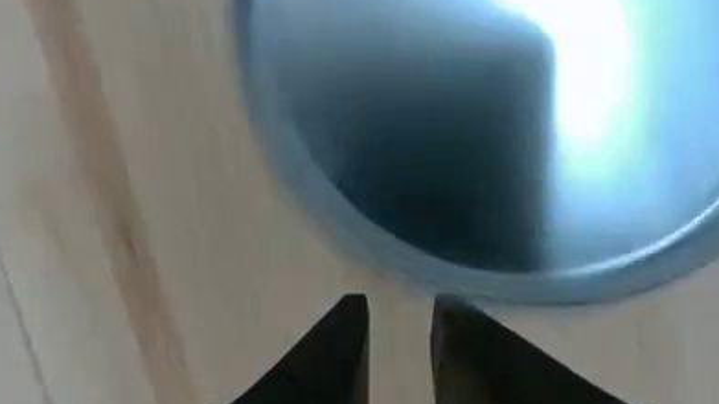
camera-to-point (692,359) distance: 17 centimetres
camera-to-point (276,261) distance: 17 centimetres
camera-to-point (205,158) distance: 17 centimetres
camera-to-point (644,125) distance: 15 centimetres
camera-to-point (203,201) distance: 17 centimetres
